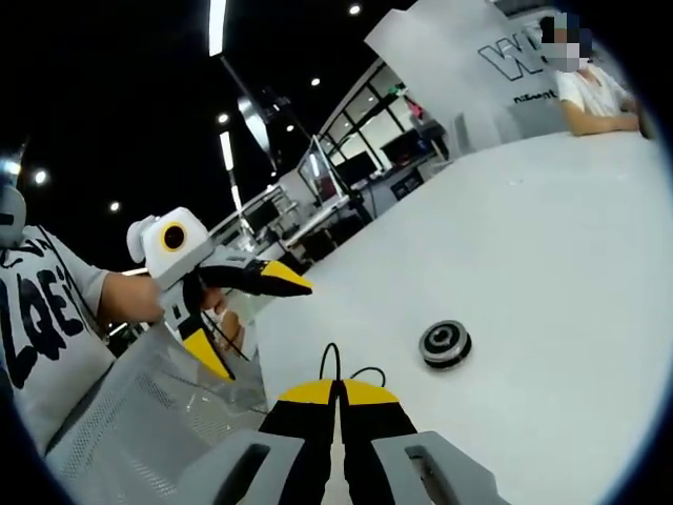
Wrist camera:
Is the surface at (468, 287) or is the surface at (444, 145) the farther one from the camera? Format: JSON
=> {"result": "surface at (444, 145)"}
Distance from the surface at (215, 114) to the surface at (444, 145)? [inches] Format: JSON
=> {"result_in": 107.2}
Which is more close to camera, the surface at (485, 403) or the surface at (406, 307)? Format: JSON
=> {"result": "surface at (485, 403)"}
